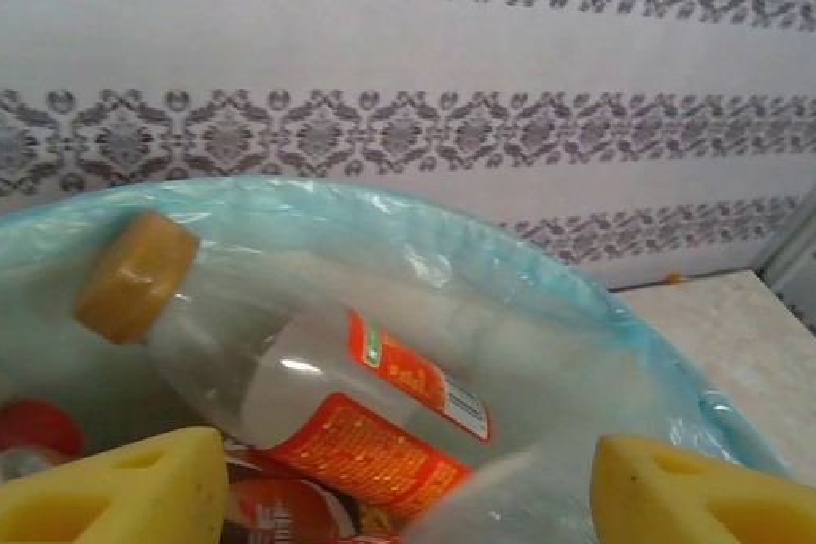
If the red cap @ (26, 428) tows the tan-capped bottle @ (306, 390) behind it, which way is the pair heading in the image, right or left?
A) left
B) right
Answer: A) left
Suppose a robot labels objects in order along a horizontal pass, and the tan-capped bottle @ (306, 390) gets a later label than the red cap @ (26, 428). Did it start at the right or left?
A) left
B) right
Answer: A) left
